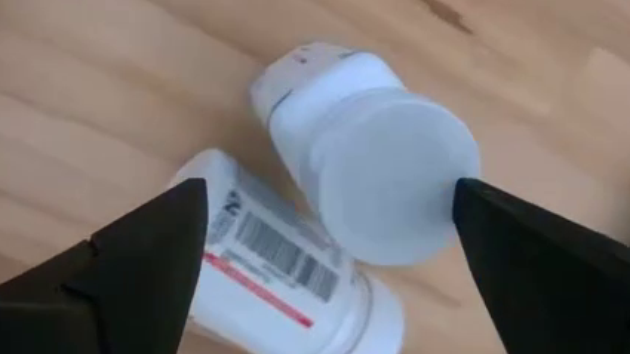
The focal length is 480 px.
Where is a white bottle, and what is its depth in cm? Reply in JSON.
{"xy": [378, 150], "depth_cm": 10.7}
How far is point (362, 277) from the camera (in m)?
0.174
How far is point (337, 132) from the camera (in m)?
0.107
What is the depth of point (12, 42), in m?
0.174
